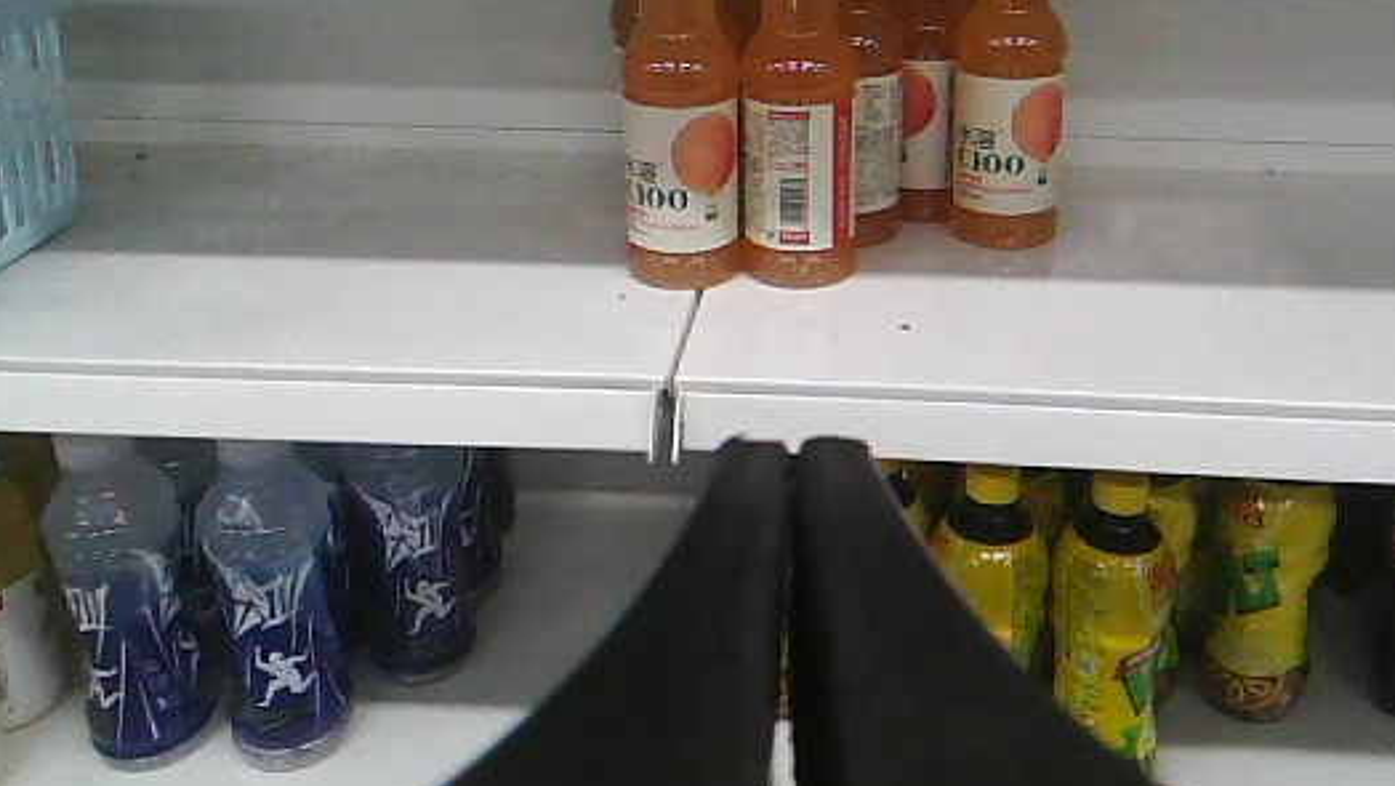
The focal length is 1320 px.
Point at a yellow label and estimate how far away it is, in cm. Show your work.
Pixel: (1111, 595)
Endpoints: (1058, 641), (1156, 653)
Apparent span = √((1156 - 1058)² + (653 - 641)²) = 99 px
Physical span ≈ 5.2 cm
Distance from the camera = focal length · physical span / apparent span = 1320 · 5.2 / 99 = 69.3 cm
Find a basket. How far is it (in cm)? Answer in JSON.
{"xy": [11, 182], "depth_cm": 73.6}
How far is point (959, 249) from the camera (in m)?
0.776
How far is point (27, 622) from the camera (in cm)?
80.6
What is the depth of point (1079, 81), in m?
0.909
